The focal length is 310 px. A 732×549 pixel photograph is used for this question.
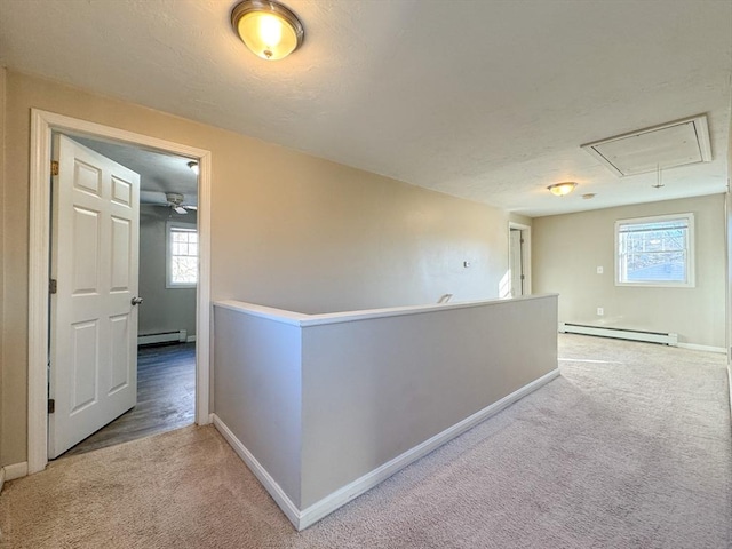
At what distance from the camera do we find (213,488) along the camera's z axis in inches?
65.3

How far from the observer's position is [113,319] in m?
2.40

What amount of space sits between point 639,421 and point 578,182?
2.74 metres

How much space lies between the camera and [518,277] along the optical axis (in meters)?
6.44

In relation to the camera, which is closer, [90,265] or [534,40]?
[534,40]

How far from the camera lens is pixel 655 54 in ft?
5.23

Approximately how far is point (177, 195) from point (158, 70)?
2.96 meters

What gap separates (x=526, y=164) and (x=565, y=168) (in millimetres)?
494

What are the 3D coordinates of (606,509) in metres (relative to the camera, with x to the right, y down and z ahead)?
(1.17, 1.14, 1.51)

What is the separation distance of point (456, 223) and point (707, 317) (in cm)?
386

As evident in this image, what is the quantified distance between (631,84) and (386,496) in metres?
2.73

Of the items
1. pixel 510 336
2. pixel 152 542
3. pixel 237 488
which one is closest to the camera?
pixel 152 542

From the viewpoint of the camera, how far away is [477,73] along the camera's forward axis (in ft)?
5.73

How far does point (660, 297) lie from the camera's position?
495cm

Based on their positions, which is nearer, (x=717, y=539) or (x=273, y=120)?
(x=717, y=539)

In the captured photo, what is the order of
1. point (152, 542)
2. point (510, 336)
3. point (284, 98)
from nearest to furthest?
1. point (152, 542)
2. point (284, 98)
3. point (510, 336)

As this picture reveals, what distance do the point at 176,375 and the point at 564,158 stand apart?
469cm

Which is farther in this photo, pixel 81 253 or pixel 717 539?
pixel 81 253

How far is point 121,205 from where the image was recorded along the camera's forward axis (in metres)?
2.49

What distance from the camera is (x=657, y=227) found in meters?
4.97

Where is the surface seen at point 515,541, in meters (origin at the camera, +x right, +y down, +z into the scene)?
(0.64, 1.14, 1.34)

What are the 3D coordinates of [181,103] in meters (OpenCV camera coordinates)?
(-1.21, -1.12, 2.05)

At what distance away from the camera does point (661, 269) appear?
16.2 feet
